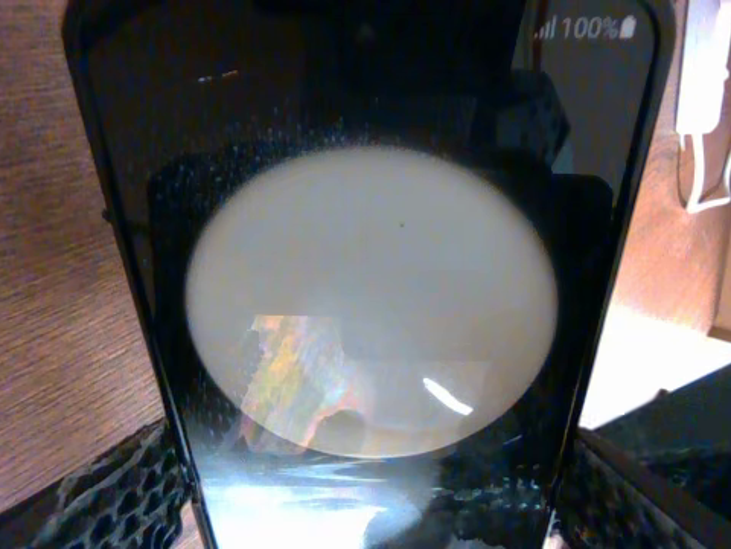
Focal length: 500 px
Guess how far point column 524, row 115 is from the lens. 6.5 cm from the camera.
Guess how far point column 361, row 174 is from the lens. 7.0 cm, roughly.
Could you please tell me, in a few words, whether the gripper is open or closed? Open, fingers apart
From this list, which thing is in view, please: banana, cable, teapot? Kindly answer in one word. Cable
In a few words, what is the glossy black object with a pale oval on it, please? A smartphone
Determine whether point column 608, row 35 is positioned at a distance of less than 3 cm from the camera. Answer yes or no. no
What distance is the small black glossy smartphone seen at column 367, row 305 from the camera at? I'd estimate 7.8 cm.
